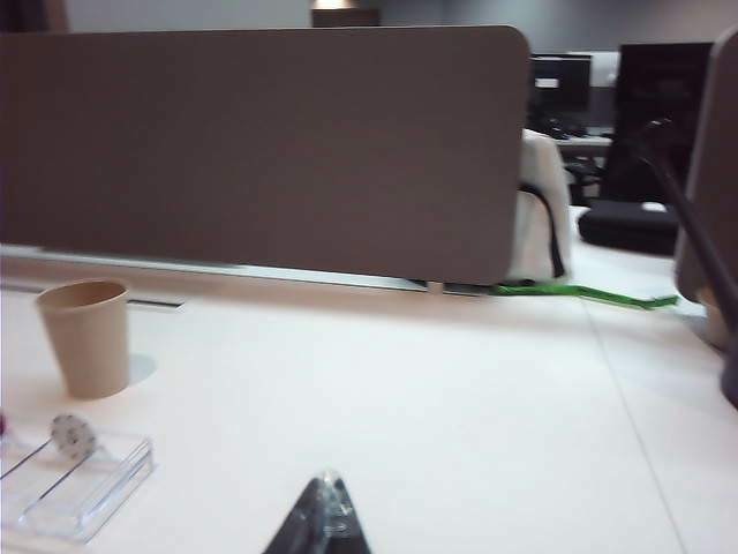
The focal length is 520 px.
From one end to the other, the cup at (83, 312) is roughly 109mm.
